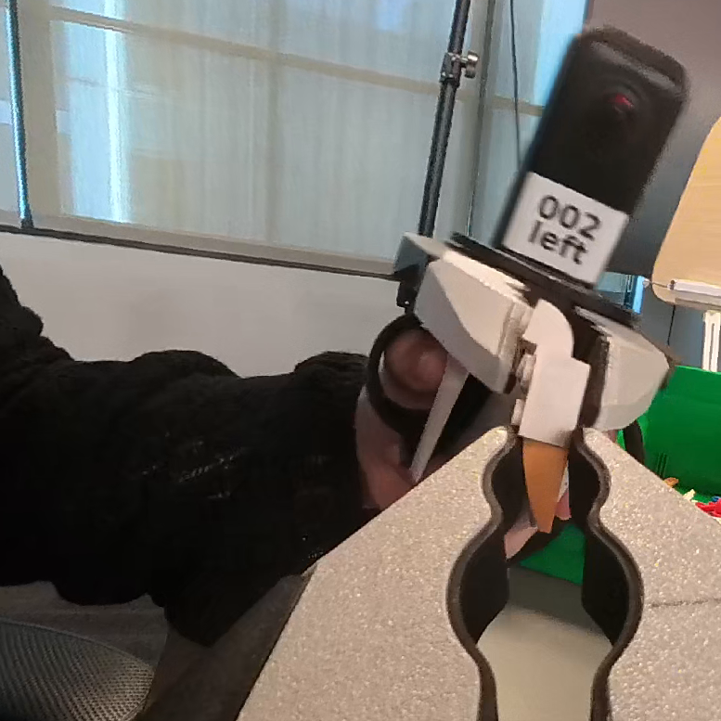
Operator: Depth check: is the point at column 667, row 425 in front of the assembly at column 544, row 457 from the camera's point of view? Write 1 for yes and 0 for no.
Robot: 0
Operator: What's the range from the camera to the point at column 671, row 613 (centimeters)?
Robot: 7.9 centimeters
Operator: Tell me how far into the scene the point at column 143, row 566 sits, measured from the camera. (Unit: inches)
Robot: 13.7 inches
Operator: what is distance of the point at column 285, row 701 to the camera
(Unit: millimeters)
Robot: 77 millimeters
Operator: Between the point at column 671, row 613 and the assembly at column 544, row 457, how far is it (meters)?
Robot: 0.055 meters
